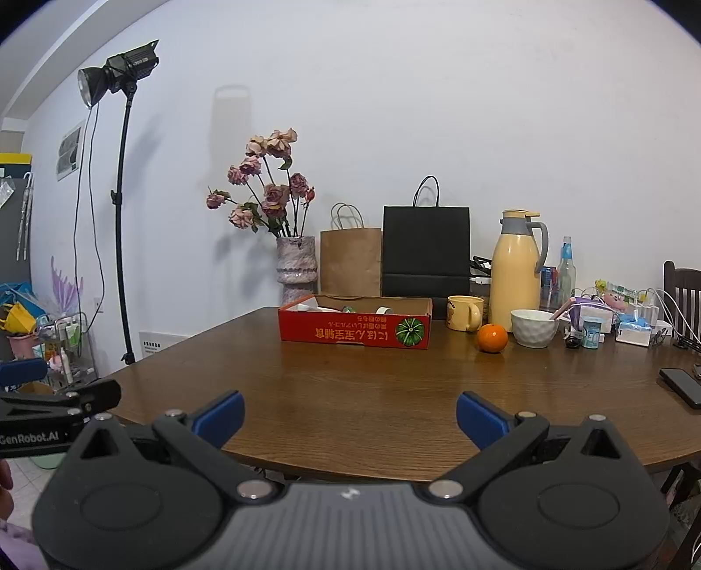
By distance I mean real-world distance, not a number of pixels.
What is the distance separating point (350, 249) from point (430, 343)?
0.45 m

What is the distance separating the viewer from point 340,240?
1.03 metres

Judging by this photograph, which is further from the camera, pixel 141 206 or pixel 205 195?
pixel 141 206

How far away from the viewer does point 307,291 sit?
1.04 m

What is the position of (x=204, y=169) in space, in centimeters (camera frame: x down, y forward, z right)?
(-60.2, 113.7, -60.6)

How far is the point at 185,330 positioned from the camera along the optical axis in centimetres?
131.2

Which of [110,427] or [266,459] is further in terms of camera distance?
[266,459]

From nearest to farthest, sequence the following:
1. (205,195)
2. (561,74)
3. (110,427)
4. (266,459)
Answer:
1. (110,427)
2. (266,459)
3. (561,74)
4. (205,195)

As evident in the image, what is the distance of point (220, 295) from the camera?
4.038 ft

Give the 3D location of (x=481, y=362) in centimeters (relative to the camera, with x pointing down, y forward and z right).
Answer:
(8.6, 57.2, 24.1)

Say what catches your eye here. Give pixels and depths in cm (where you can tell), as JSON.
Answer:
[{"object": "white bowl", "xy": [535, 328], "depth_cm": 61.7}, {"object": "phone", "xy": [682, 387]}, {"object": "thermos", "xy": [516, 270], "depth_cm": 73.4}, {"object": "yellow mug", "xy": [465, 312], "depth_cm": 78.3}]

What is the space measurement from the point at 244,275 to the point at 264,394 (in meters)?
0.82

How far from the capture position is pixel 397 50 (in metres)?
0.88

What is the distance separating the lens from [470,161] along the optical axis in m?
0.92

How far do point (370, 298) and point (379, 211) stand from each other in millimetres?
322

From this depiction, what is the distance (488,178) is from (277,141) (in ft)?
2.16

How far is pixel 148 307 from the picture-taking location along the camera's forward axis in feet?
4.40

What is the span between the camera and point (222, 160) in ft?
3.65
